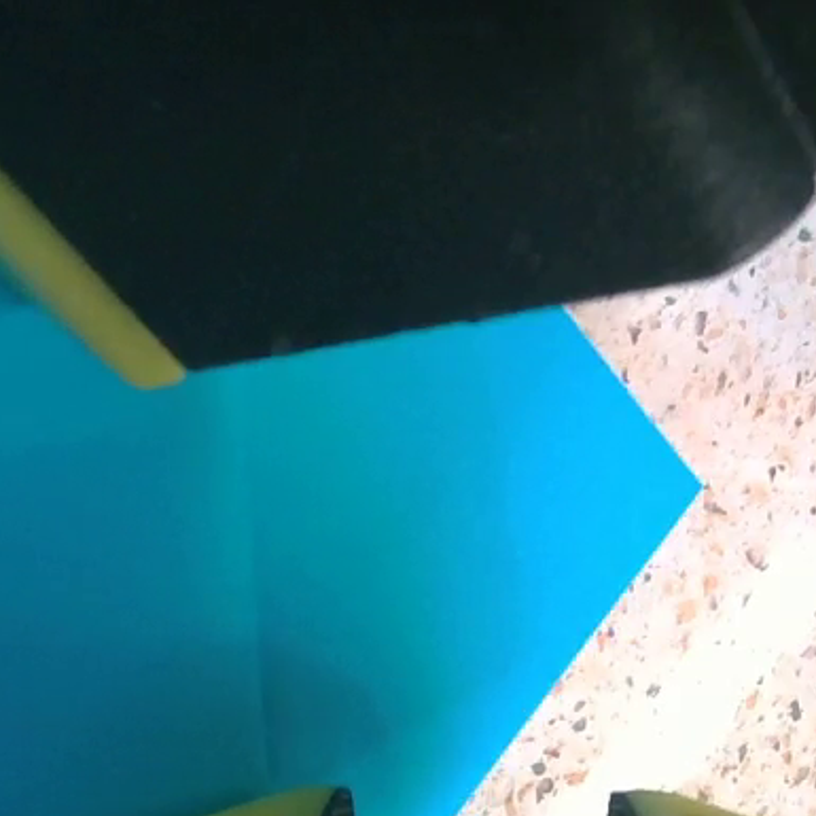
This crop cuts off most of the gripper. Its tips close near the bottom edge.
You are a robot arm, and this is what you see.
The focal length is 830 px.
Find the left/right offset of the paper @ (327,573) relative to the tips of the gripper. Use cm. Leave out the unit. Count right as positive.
-1.9
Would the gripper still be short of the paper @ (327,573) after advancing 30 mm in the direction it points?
No
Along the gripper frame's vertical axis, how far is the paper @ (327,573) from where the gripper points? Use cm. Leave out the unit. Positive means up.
2.1
